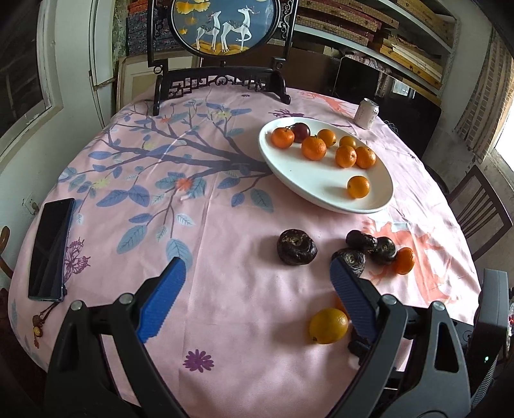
1. As the camera sees it, how much left or right, up or down, and forward or back does the dark wrinkled fruit at (297,249) need to travel to get to the white plate at (320,182)? Round it.
6 centimeters to the right, then 8 centimeters up, then 10 centimeters forward.
2. What 3D move in camera directions (left/right, up/down, forward/back) takes the bigger mandarin at (313,147) to the position of the dark wrinkled fruit at (297,249)? Round it.
5 centimeters to the left, then 14 centimeters down, then 11 centimeters back.
3. Is the white plate at (320,182) down or up from the yellow fruit at (329,324) as it appears in the image?
Up.
4. Is the bigger mandarin narrow enough for gripper fingers that max out at 10 centimeters?
Yes.
5. Destination is the yellow fruit at (329,324). Moving the white plate at (320,182) there: closer to the camera or farther from the camera?
Closer.
